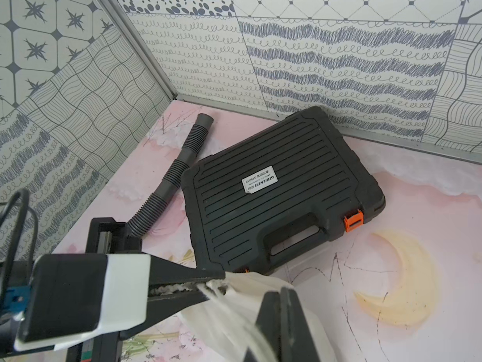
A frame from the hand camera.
what is distance of the black corrugated hose to the camera around 60.8 cm
Roughly how far is the black corrugated hose seen at (144, 219) from the black case seen at (323, 188) in the actual scene? around 41.9 cm
Is the breadth of the black case smaller than 84 cm? Reply YES or NO. YES
what is distance of the black case to the camera around 50.2 cm
